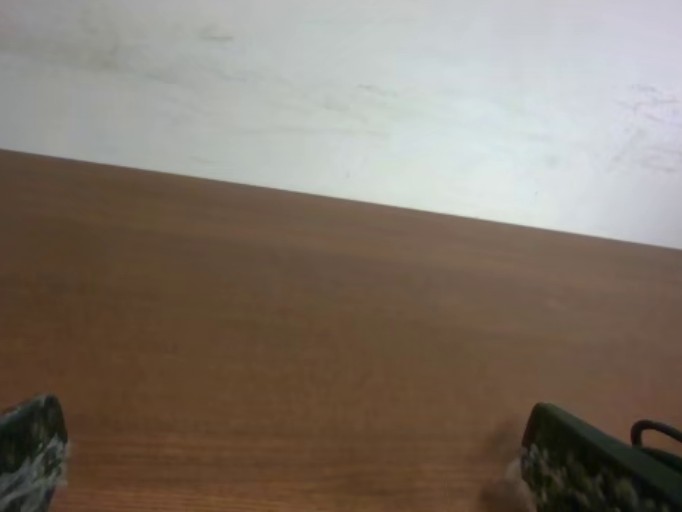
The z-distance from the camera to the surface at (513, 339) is eighteen inches.
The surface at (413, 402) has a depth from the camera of fourteen inches.
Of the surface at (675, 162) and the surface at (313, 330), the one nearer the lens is the surface at (313, 330).
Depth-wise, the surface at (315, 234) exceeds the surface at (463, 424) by eight inches.
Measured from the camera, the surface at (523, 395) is fifteen inches away.
